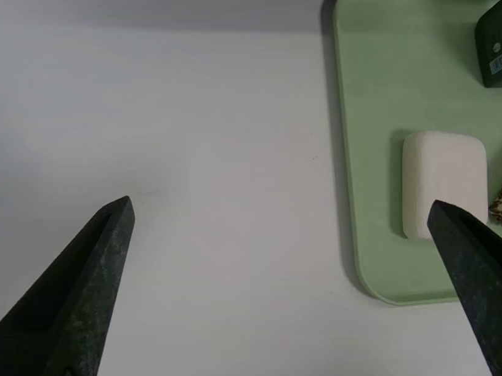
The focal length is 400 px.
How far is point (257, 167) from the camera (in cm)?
30.4
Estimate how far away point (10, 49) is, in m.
0.286
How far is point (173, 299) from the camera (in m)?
0.280
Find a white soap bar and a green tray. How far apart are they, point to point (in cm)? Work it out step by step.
White soap bar: pixel (443, 154), depth ≈ 29.9 cm
Green tray: pixel (412, 90), depth ≈ 33.4 cm
Gap across the image ≈ 6.1 cm
Depth gap = 33.4 - 29.9 = 3.5 cm
Straight-line distance = sqrt(gap across the image^2 + depth gap^2) = sqrt(6.1^2 + 3.5^2) = 7.0 cm
